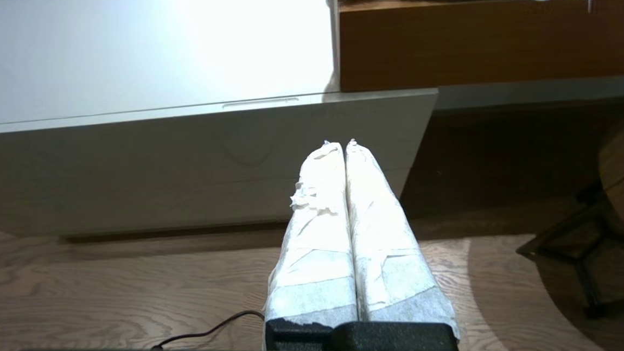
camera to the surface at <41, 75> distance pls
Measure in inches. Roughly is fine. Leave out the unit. 25
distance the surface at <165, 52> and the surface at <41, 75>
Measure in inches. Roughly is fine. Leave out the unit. 9
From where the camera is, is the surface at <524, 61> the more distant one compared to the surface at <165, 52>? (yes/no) No
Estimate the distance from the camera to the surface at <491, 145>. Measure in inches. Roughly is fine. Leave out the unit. 46
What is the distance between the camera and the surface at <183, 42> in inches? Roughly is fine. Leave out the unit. 25
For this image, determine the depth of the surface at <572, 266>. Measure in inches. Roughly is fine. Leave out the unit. 39
